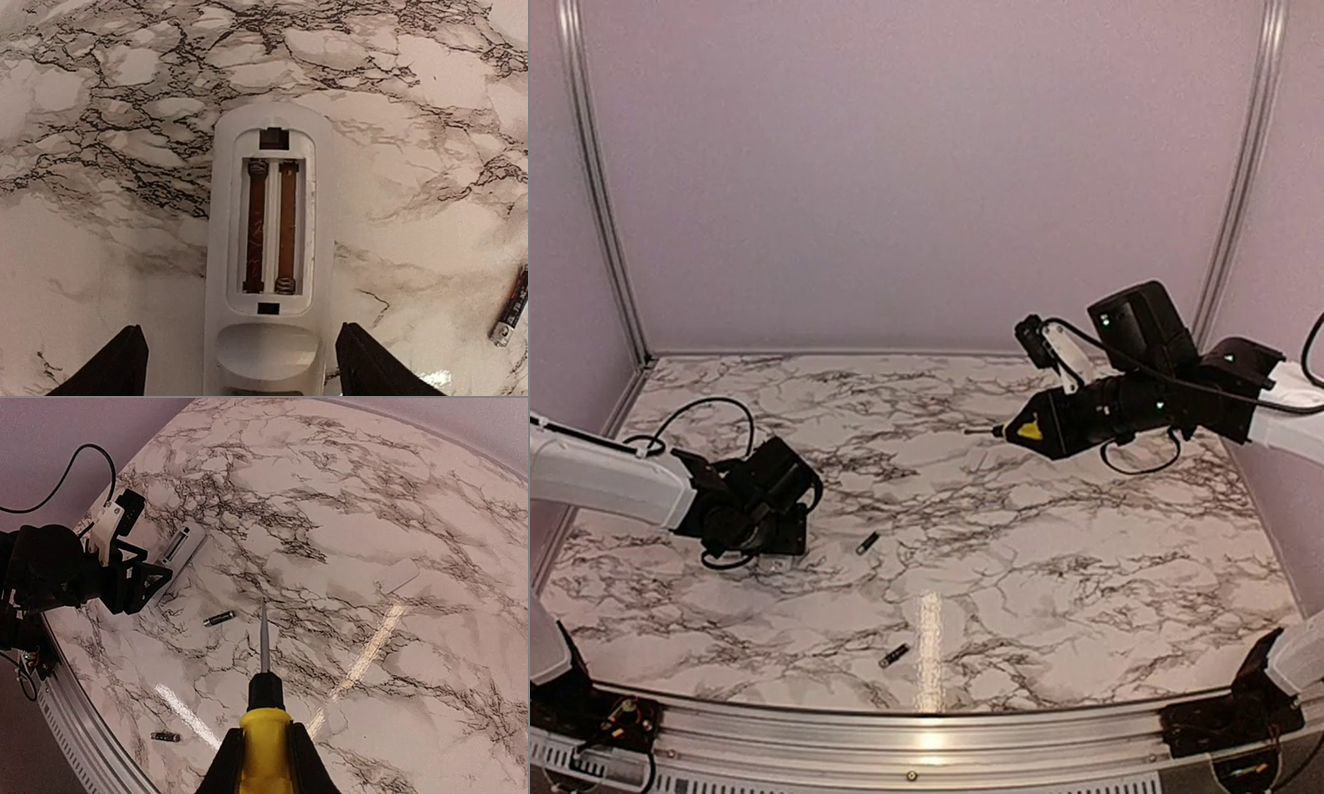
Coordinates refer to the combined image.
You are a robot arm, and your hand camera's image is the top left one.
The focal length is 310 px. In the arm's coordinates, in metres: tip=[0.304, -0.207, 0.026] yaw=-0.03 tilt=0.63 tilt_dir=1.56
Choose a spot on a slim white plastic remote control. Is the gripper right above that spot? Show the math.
Slim white plastic remote control: pixel (268, 259)
Where the gripper would land: (241, 343)
Offset right in the image ≈ 0.009 m
Offset up in the image ≈ 0.028 m
Image right, in the arm's axes = (cos(yaw), sin(yaw)) = (cos(-0.03), sin(-0.03)) = (1.000, -0.030)
Image up, in the arm's axes = (-sin(yaw), cos(yaw)) = (0.030, 1.000)
Move = offset right · image right + offset up · image up = 0.009 · (1.000, -0.030) + 0.028 · (0.030, 1.000) = (0.010, 0.028) m
Goal = tip + move = (0.304, -0.207) + (0.010, 0.028) = (0.314, -0.179) m
Distance to move = √(0.010² + 0.028²) = 0.030 m
Lined up (within 0.02 m)? 0.030 ≥ 0.02, so no
